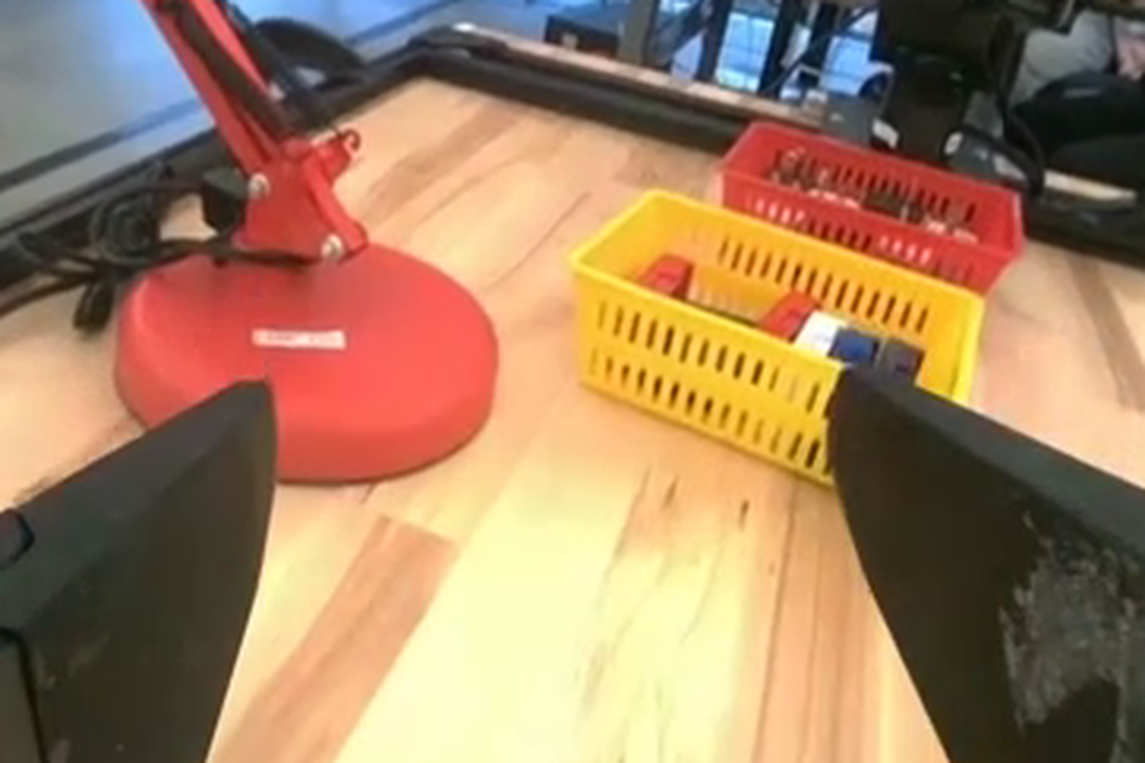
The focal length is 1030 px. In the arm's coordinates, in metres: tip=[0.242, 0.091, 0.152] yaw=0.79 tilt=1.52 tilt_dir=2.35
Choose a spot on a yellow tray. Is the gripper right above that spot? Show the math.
Yellow tray: pixel (723, 367)
Where the gripper would land: below the image
Gap right in the image ≈ 0.104 m
Gap up in the image ≈ 0.241 m
Image right, in the arm's axes = (cos(yaw), sin(yaw)) = (cos(0.79), sin(0.79)) = (0.704, 0.710)
Image up, in the arm's axes = (-sin(yaw), cos(yaw)) = (-0.710, 0.704)
Move = gap right × image right + gap up × image up = 0.104 × (0.704, 0.710) + 0.241 × (-0.710, 0.704) = (-0.098, 0.244) m
New position = tip + move = (0.242, 0.091) + (-0.098, 0.244) = (0.144, 0.335) m
Distance to move = √((-0.098)² + 0.244²) = 0.263 m
Lined up (within 0.02 m)? 0.263 ≥ 0.02, so no
